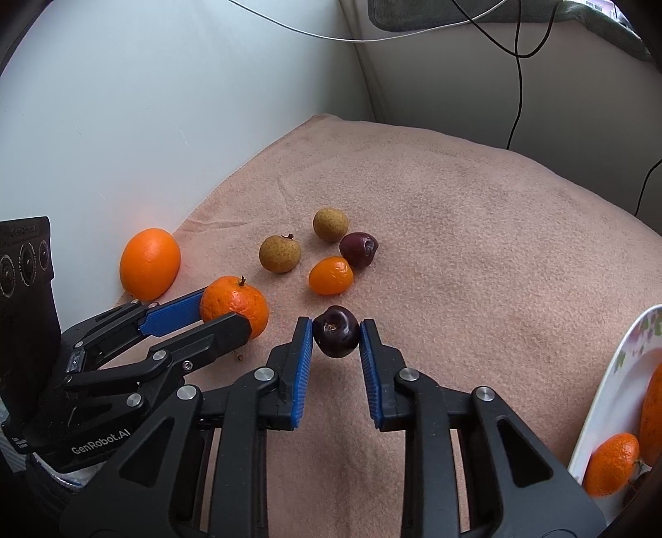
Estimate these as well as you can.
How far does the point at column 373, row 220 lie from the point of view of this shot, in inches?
7.5 inches

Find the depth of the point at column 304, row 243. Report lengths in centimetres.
19.8 centimetres

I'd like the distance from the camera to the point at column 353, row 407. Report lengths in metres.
0.118 metres

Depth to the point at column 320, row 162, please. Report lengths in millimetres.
260 millimetres

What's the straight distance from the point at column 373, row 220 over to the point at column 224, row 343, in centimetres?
13.5 centimetres

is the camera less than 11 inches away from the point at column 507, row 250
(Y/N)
Y

